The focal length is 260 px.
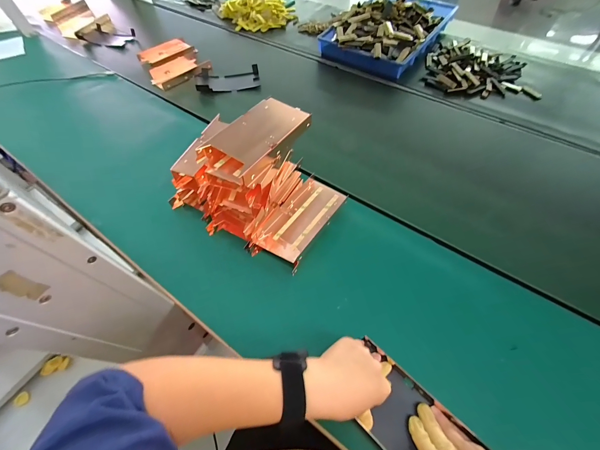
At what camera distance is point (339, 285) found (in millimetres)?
599

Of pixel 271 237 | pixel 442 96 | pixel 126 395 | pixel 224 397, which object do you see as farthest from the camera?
pixel 442 96

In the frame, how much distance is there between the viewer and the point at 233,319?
0.421 meters

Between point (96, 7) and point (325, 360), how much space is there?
5.180 ft

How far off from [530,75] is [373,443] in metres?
1.041

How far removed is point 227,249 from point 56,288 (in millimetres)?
238

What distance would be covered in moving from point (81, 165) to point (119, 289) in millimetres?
407

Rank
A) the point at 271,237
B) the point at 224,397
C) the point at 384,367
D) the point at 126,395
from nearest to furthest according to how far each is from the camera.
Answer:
the point at 126,395, the point at 224,397, the point at 384,367, the point at 271,237

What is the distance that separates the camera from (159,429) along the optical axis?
0.663 ft

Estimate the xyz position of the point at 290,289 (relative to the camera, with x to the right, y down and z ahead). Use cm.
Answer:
(-1.6, 10.8, 43.8)

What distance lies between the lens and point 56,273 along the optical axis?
0.788 feet

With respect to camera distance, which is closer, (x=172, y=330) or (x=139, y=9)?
(x=172, y=330)

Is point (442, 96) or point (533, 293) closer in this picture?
point (533, 293)

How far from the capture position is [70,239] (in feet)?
0.781

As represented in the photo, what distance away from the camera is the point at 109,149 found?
0.593 metres

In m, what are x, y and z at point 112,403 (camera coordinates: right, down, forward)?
(-0.142, 0.135, 0.199)

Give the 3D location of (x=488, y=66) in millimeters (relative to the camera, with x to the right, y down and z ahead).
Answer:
(497, -418, 692)

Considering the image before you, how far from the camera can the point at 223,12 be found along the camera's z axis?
93.3 cm

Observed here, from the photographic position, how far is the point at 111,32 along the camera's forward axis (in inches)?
36.23

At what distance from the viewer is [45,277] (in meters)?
0.234

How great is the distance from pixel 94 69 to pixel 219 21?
44.3cm

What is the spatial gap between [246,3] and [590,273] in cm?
120.0

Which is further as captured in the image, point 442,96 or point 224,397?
point 442,96
